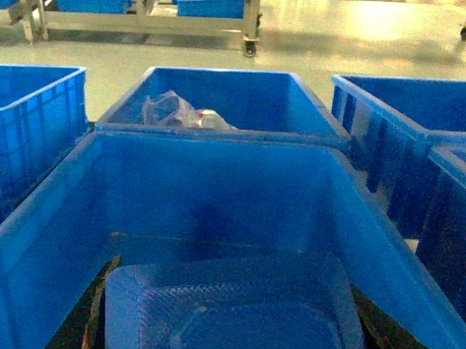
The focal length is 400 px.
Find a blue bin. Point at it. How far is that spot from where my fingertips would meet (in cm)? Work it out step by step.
Where the fingertips would meet: at (212, 276), depth: about 10.0 cm
Blue bin: at (271, 105), depth: about 94.0 cm
Ahead = object depth - fingertip depth = 94.0 - 10.0 = 84.0 cm
Right of the fingertips: about 21.2 cm
Down from the fingertips: about -21.5 cm
Distance = sqrt(ahead^2 + right^2 + down^2) = sqrt(84.0^2 + 21.2^2 + (-21.5)^2) = 89.3 cm
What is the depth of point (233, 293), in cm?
6.9
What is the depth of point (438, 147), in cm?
49.4
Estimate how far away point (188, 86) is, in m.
0.951
